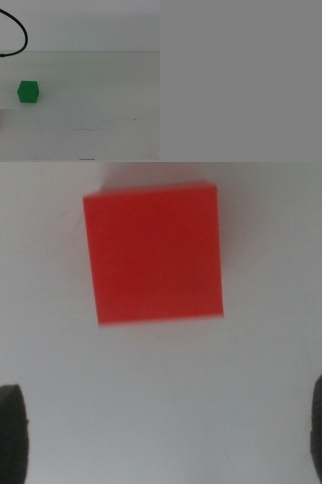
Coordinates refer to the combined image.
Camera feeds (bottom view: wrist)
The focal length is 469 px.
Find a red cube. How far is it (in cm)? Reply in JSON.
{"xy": [155, 252], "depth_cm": 17.2}
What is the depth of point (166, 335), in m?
0.236
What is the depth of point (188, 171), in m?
0.216
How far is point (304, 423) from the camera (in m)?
0.248
